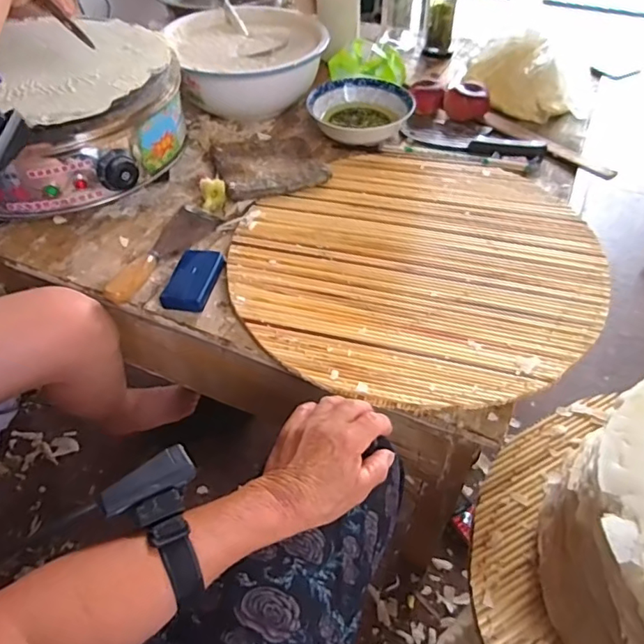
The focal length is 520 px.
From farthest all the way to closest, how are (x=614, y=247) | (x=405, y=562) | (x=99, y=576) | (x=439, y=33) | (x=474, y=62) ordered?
(x=614, y=247)
(x=439, y=33)
(x=474, y=62)
(x=405, y=562)
(x=99, y=576)

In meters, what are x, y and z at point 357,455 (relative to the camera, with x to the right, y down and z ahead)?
(0.031, 0.115, 0.449)

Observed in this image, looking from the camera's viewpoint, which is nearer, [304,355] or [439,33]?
[304,355]

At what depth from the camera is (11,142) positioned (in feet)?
1.57

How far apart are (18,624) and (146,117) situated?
0.61 m

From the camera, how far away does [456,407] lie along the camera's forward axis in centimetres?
51.5

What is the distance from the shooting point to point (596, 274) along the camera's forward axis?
0.62 m

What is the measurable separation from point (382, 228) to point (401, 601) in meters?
0.60

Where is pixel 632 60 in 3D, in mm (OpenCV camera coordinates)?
(1295, -1089, 2179)

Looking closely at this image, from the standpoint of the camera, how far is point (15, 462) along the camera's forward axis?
1.04 m

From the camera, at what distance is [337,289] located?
0.62 metres

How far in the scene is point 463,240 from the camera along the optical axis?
26.22 inches

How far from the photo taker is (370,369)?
54.2 cm

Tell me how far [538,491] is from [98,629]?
1.714ft

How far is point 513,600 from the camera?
57.4 cm

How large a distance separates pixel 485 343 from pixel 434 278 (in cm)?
10.9

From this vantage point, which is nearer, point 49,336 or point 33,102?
point 49,336

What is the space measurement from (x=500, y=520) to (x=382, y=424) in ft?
0.85

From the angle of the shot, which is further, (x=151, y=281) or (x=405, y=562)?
(x=405, y=562)

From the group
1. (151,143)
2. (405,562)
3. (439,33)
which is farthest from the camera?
(439,33)

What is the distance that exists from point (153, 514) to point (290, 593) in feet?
0.46

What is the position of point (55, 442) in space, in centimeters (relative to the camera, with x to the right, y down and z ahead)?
(-54.4, 24.5, 106.6)

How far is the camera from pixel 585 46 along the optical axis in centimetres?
226.6
